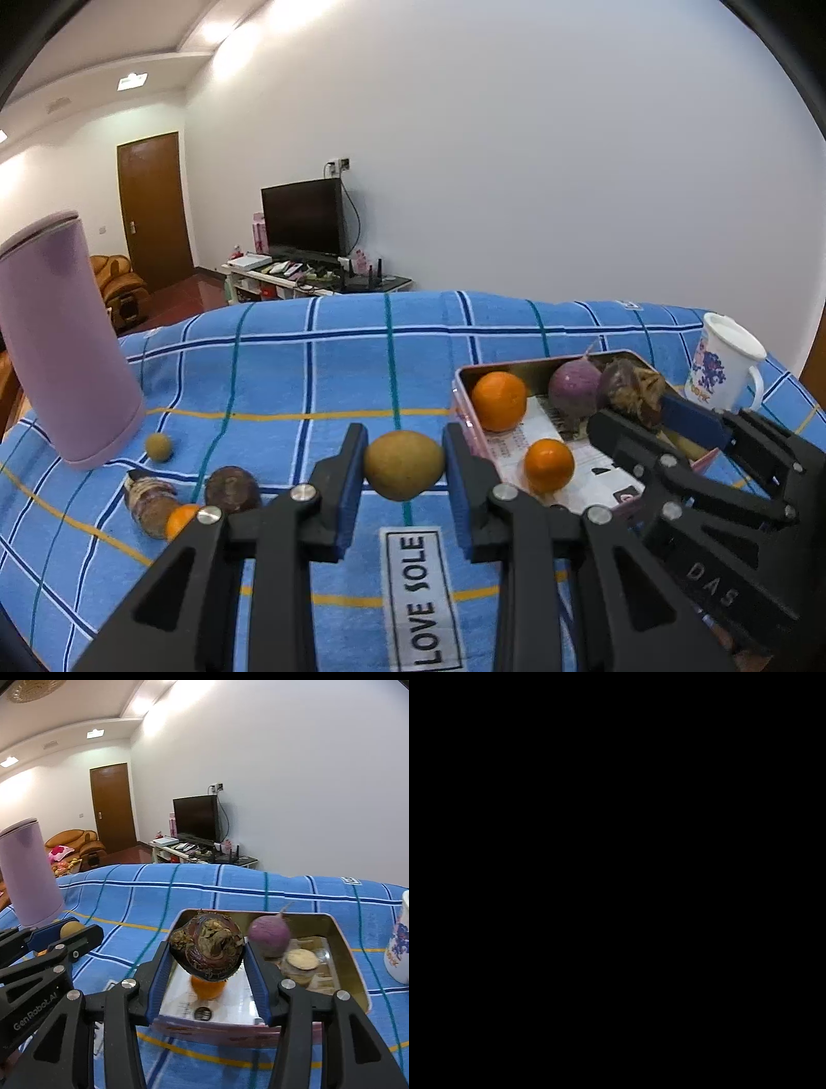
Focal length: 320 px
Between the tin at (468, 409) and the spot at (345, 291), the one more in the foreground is the tin at (468, 409).
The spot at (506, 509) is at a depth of 7 centimeters.
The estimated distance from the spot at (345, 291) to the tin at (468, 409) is 131 centimeters.
